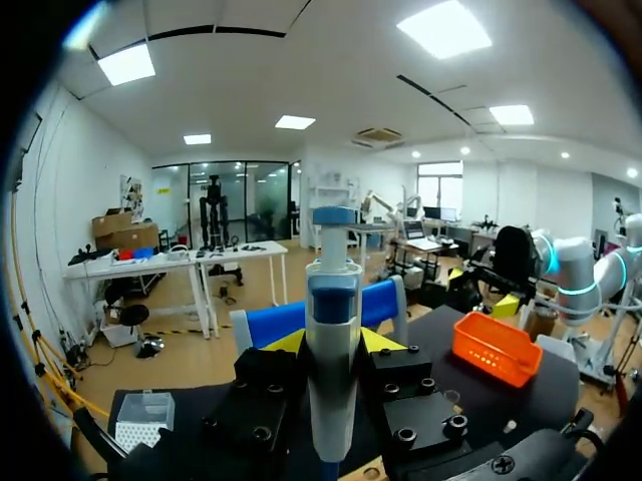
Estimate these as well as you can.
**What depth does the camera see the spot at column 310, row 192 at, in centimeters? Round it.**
The camera is 472 centimeters from the spot at column 310, row 192.

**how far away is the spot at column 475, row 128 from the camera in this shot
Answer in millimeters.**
About 2565 millimeters.

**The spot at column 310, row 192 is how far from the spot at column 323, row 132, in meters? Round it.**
Close to 1.42 meters.

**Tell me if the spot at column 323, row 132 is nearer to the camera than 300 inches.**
Yes.

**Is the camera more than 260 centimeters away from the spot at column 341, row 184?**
Yes.

